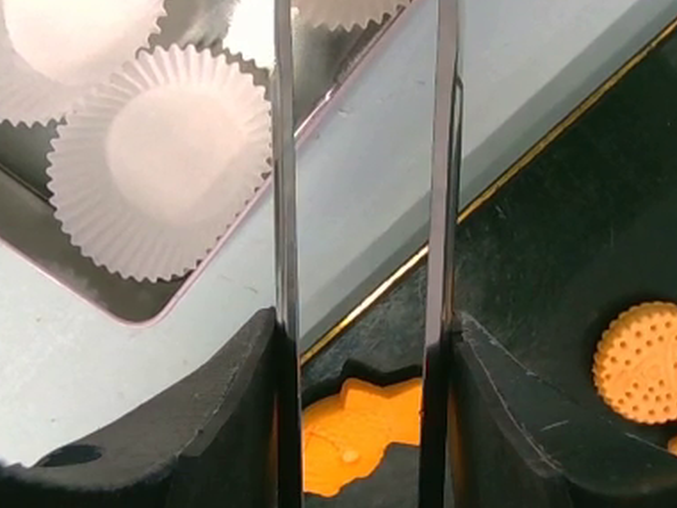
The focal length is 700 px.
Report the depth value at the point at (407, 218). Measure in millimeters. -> About 259 mm.
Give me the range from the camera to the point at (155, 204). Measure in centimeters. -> About 24.6 cm.
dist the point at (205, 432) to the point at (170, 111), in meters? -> About 0.171 m.
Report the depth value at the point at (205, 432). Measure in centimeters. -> About 8.5 cm.
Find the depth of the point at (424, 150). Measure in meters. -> About 0.251 m.
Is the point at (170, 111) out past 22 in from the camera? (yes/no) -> No.
